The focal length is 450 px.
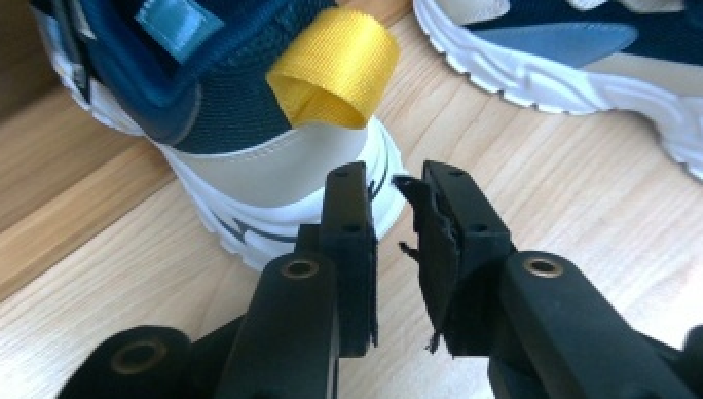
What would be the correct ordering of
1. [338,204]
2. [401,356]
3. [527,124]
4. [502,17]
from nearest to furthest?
[338,204] → [401,356] → [502,17] → [527,124]

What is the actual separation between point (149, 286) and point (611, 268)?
0.195 metres

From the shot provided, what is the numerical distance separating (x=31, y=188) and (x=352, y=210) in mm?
177

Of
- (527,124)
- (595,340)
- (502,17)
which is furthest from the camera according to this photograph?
(527,124)

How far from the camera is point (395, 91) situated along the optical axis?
8.87 inches

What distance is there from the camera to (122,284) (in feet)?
0.610

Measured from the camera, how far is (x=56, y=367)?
0.173m

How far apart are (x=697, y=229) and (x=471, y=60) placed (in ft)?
0.420

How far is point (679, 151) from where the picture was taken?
0.200 m

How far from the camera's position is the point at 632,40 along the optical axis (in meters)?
0.175

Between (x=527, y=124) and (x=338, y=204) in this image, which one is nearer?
(x=338, y=204)

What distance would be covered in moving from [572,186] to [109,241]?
0.681ft

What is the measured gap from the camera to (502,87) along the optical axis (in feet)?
0.708

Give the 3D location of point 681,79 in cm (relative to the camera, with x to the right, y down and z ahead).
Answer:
(13.4, -4.9, 17.8)

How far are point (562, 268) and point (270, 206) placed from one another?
0.345ft

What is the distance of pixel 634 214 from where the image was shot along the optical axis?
0.197 m

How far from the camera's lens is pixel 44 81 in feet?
0.735

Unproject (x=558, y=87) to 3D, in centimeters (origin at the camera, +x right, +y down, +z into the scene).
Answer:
(9.6, -5.2, 20.5)

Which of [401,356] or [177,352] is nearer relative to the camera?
[177,352]

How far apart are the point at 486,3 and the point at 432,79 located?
4.5cm

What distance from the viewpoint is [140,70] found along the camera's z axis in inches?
5.19

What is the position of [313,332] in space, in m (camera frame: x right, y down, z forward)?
(-0.005, 0.019, 0.063)

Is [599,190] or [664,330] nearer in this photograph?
[664,330]
